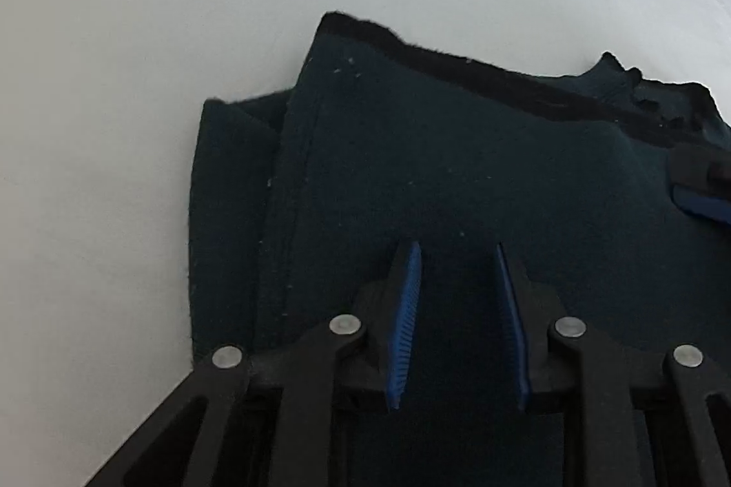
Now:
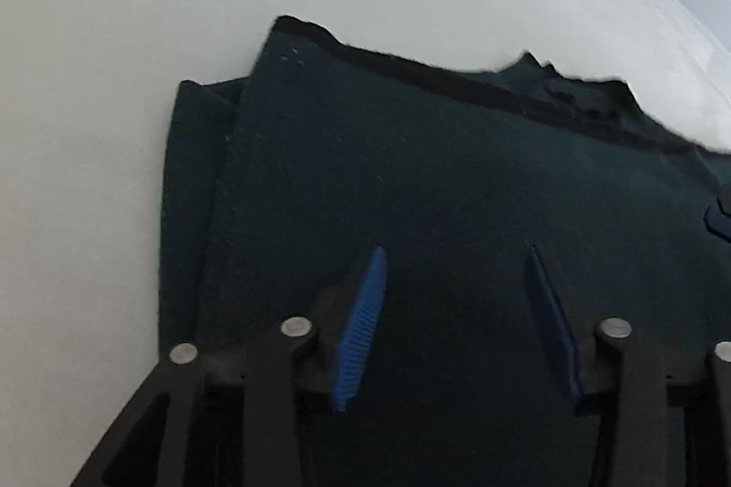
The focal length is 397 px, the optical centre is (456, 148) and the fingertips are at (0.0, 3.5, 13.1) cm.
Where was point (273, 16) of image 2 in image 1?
[321, 13]
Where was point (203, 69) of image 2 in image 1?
[235, 79]
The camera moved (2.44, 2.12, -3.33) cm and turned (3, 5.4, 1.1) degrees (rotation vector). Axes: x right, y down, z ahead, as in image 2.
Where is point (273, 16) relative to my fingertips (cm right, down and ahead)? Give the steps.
In image 1: (321, 13)
Lens distortion: too large to triangulate
Depth ≈ 24.0 cm
Right of the camera ≈ -12.5 cm
Down from the camera ≈ -9.0 cm
From the fingertips = (right, down, depth) - fingertips = (-12.5, -9.0, 24.0) - (0.0, 3.5, 13.1) = (-12.5, -12.5, 10.9) cm
Between the fingers? no
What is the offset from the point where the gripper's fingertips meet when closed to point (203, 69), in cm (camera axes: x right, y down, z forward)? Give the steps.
In image 1: (235, 79)
Lens distortion: too large to triangulate
Depth ≈ 18.6 cm
Right of the camera ≈ -14.2 cm
Down from the camera ≈ -4.4 cm
From the fingertips = (right, down, depth) - fingertips = (-14.2, -4.4, 18.6) - (0.0, 3.5, 13.1) = (-14.2, -7.9, 5.5) cm
Between the fingers? no
